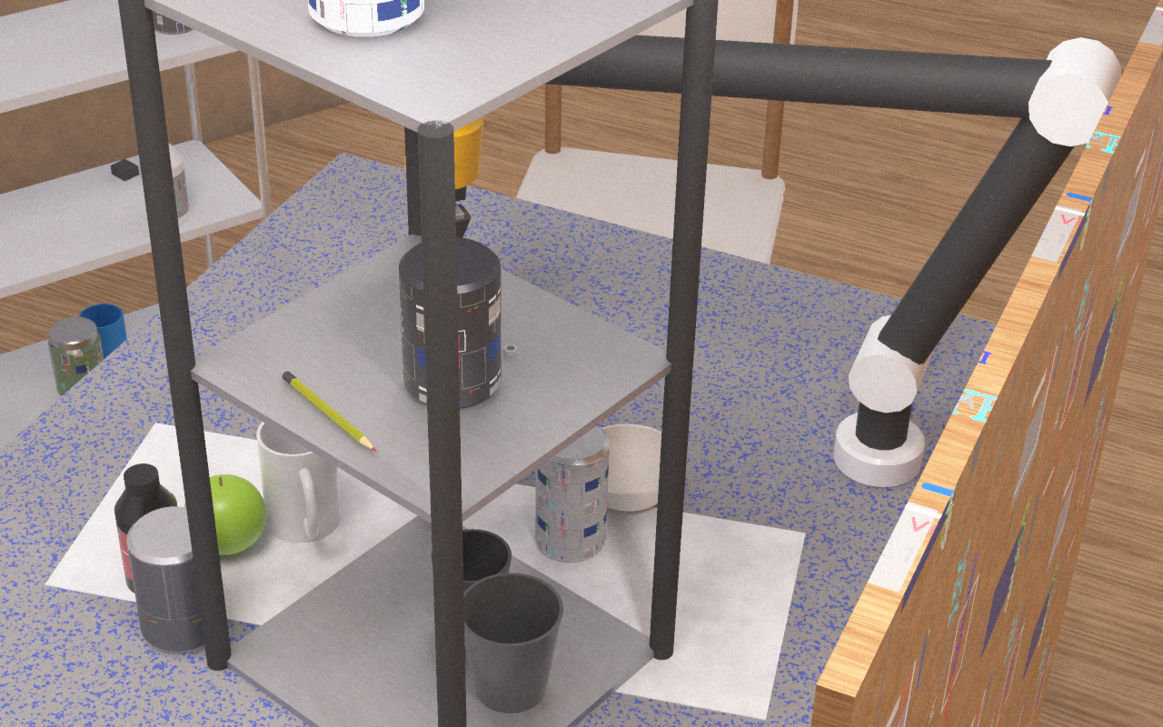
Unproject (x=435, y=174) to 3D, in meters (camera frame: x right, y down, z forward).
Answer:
(-0.087, -0.113, 1.132)

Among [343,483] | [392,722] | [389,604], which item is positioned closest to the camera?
[392,722]

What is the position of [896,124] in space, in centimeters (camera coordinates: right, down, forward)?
(72.4, -55.1, 435.9)

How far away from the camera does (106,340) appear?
2.997 m

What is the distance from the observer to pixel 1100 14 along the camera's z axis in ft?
15.907

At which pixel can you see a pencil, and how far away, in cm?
[327,409], 139.9 cm

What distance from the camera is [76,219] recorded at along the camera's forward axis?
2856 millimetres

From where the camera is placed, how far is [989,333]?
206.5cm

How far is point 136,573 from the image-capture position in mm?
1603

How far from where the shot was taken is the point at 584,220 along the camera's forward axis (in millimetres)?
2236

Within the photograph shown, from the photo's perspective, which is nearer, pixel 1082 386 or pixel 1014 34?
pixel 1082 386

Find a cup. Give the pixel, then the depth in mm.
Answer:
(511, 621), 1612 mm

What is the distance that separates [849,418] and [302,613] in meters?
0.577

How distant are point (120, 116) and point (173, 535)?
2.627 m

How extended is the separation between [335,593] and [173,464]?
0.259m

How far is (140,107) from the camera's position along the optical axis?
1.308 meters

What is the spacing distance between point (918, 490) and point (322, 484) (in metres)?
0.799

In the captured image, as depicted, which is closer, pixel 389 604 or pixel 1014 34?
pixel 389 604

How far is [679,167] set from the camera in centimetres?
136.7
